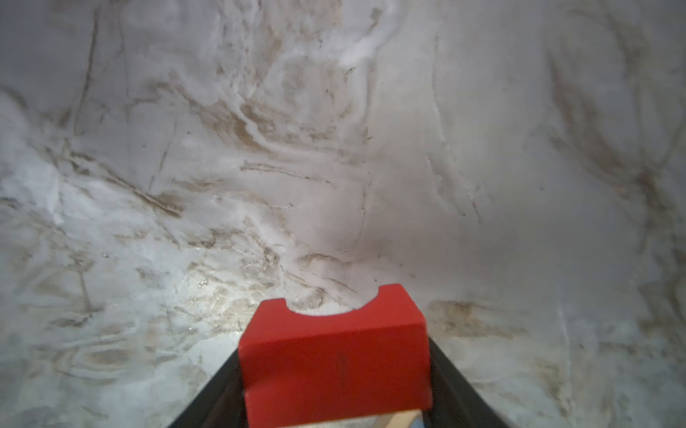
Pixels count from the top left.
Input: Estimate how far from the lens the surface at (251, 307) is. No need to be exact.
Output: 146 mm
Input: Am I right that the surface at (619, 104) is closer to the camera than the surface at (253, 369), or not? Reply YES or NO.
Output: NO
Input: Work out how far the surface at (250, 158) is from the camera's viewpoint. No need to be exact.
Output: 143 mm
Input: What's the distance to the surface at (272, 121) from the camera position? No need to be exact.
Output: 141 mm
